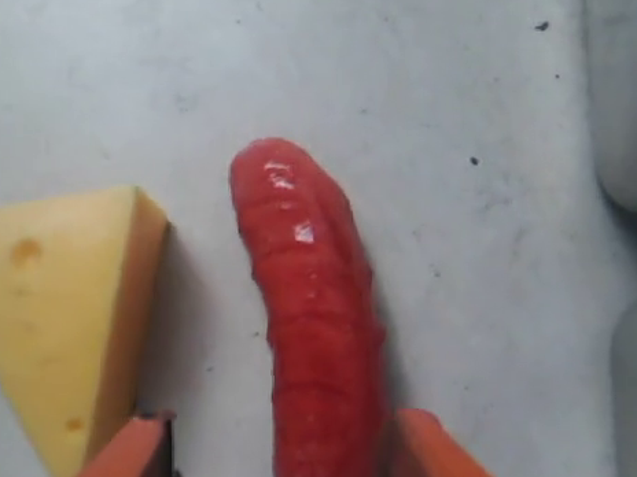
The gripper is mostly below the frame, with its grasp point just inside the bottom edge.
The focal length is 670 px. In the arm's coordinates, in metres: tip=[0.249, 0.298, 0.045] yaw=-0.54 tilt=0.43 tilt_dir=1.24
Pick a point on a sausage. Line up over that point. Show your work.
Sausage: at (308, 351)
Going straight down, the gripper lands at: (292, 432)
Gap right in the picture ≈ 0.003 m
Gap up in the picture ≈ 0.018 m
Picture right, in the arm's axes = (cos(yaw), sin(yaw)) = (cos(-0.54), sin(-0.54)) = (0.858, -0.514)
Picture up, in the arm's axes = (-sin(yaw), cos(yaw)) = (0.514, 0.858)
Move = gap right * picture right + gap up * picture up = 0.003 * (0.858, -0.514) + 0.018 * (0.514, 0.858) = (0.012, 0.014) m
New position = tip + move = (0.249, 0.298) + (0.012, 0.014) = (0.261, 0.312) m
Length of the move = sqrt(0.012^2 + 0.014^2) = 0.018 m
Lined up already (within 0.02 m)? 0.018 < 0.02, so yes
